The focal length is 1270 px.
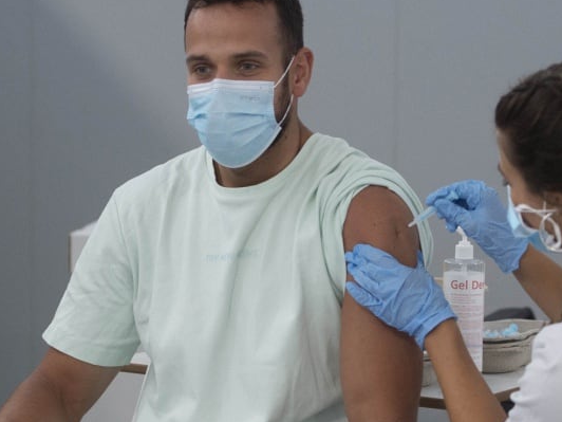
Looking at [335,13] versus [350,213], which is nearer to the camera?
[350,213]

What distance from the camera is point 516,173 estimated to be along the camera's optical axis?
59.8 inches

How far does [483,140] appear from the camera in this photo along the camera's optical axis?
3711 millimetres

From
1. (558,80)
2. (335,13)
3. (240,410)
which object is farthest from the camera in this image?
(335,13)

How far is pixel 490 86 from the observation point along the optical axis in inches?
145

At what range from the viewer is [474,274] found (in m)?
2.01

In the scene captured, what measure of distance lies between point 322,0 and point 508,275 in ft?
3.22

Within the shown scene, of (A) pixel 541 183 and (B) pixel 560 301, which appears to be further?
(B) pixel 560 301

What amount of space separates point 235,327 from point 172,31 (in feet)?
7.35

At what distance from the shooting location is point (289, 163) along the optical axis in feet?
6.46

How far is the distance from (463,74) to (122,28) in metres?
1.08

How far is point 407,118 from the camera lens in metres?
3.77

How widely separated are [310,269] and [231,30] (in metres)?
0.39

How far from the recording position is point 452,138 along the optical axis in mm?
3733

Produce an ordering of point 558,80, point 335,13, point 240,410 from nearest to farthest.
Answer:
1. point 558,80
2. point 240,410
3. point 335,13

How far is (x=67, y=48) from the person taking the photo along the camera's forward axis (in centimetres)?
406

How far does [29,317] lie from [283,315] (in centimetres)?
252

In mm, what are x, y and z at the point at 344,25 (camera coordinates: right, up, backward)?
(190, 548, -3781)

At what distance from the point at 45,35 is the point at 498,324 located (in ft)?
7.45

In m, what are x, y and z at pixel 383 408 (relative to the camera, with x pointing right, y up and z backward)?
(0.14, -0.27, -1.73)

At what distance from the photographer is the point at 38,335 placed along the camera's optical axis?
13.7ft

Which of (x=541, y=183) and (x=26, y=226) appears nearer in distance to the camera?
(x=541, y=183)

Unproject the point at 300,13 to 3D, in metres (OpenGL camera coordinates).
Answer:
(0.03, 0.32, -2.05)
